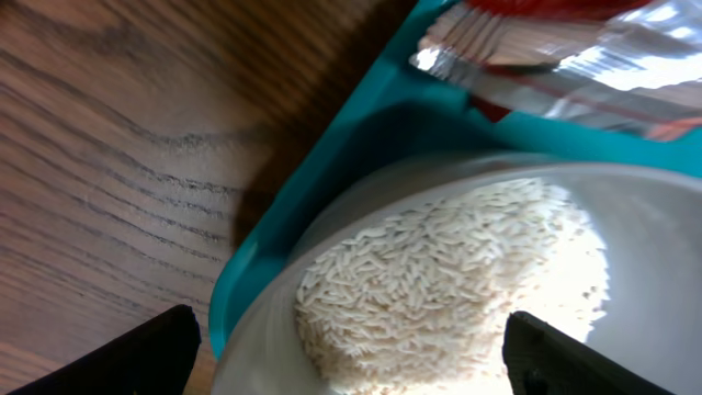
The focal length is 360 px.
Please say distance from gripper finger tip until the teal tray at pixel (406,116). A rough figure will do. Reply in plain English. The teal tray is located 0.06m from the end effector's fingertips.
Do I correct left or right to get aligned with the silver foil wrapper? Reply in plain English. Relative to my fingers, the silver foil wrapper is on my right.
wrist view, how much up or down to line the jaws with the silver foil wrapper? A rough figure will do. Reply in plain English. In the wrist view, the vertical jog that puts the tool tip in line with the silver foil wrapper is 0.06m up.
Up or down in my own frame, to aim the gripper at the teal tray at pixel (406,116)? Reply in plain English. In the gripper's frame, the vertical direction toward the teal tray at pixel (406,116) is up.
